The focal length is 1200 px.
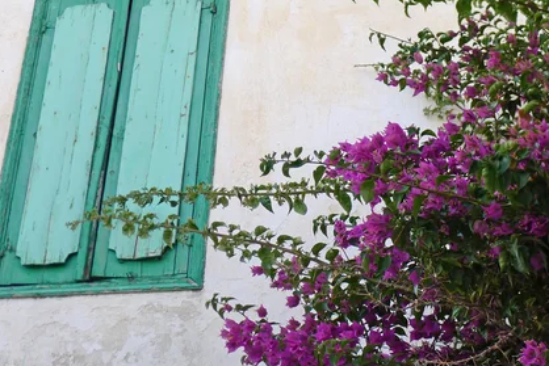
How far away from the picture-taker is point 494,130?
120 inches

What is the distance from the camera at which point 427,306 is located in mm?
3231

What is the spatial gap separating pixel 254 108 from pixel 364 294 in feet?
4.58

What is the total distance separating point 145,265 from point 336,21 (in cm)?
120

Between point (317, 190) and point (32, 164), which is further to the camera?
point (32, 164)

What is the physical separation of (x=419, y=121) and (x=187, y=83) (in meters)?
0.89

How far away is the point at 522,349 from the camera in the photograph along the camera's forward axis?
114 inches

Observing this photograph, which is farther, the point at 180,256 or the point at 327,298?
the point at 180,256

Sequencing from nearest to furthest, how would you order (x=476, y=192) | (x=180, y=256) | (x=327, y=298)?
(x=476, y=192), (x=327, y=298), (x=180, y=256)

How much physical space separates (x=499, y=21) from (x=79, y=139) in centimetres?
172

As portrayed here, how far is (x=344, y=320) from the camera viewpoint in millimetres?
3193

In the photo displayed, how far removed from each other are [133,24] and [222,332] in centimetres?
187

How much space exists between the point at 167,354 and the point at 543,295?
147cm

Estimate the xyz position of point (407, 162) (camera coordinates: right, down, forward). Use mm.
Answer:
(317, -50, 2856)

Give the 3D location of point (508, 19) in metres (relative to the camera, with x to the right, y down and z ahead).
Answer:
(0.56, -0.39, 2.87)

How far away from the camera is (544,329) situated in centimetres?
284

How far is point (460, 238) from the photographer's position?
2.79 metres

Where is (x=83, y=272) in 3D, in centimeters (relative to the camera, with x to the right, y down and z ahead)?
(-66, 31, 413)

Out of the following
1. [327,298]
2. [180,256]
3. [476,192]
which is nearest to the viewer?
[476,192]

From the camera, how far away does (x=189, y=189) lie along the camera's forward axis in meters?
3.25

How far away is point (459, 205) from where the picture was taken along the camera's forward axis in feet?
9.07

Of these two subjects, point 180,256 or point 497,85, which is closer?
point 497,85

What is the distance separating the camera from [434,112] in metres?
4.12
